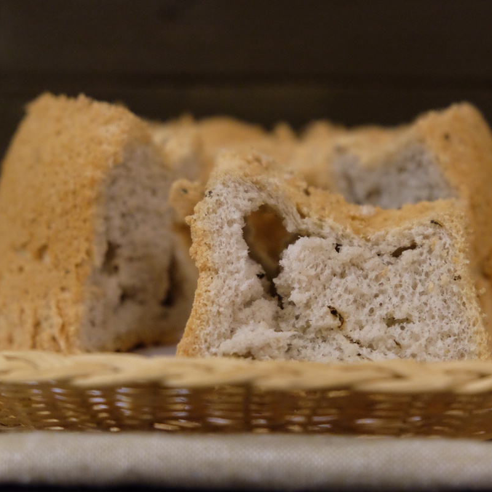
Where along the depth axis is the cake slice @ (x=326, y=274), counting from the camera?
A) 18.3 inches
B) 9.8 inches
B
